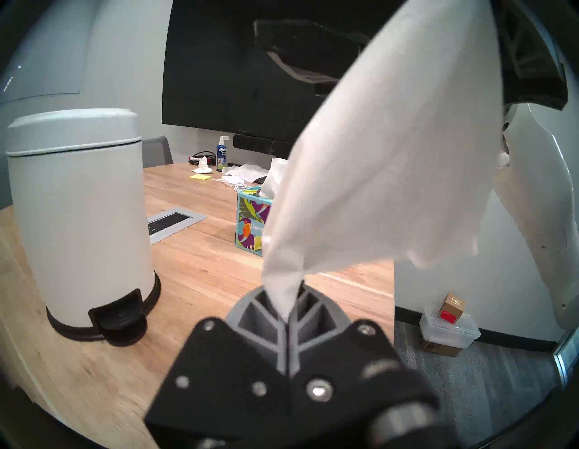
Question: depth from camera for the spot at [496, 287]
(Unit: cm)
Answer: Approximately 108.7 cm

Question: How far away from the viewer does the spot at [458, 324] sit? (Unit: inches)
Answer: Approximately 43.2 in

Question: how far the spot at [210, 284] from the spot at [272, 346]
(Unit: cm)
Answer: Approximately 33.7 cm

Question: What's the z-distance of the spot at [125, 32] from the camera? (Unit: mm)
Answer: Approximately 1310 mm

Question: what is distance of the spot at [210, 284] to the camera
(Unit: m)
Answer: Approximately 0.374 m

